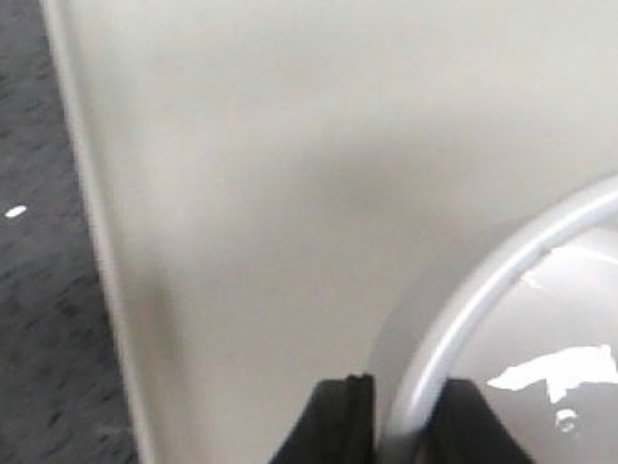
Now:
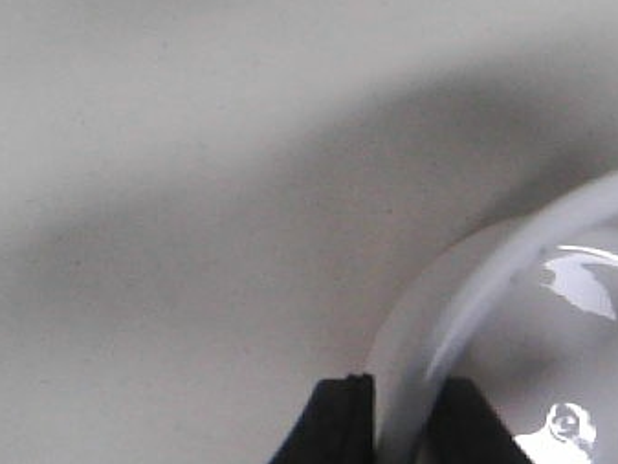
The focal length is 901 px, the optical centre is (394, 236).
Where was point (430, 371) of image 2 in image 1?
moved
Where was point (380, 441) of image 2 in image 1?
on the gripper
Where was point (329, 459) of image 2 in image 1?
on the gripper
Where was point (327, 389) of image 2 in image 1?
on the gripper
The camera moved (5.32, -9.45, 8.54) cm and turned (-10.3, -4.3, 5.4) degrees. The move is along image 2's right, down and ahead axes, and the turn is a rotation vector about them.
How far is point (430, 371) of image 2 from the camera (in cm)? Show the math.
Match in image 1: it moved, so can't triangulate
Depth ~ 10.2 cm
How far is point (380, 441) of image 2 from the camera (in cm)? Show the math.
Match in image 1: it moves with the camera, so can't triangulate
Depth ~ 9.8 cm
